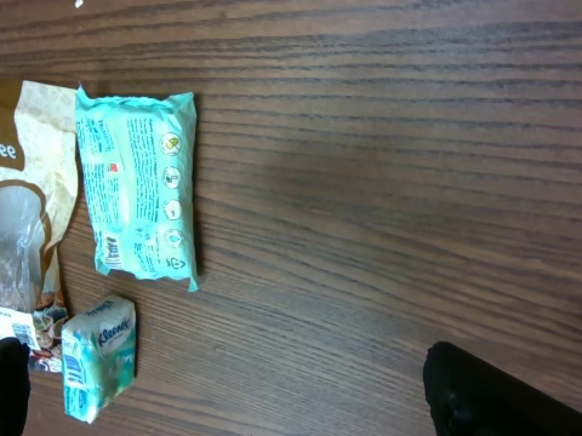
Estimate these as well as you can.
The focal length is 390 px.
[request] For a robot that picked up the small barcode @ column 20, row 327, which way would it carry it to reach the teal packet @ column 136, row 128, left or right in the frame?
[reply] right
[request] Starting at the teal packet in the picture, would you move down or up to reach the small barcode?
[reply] down
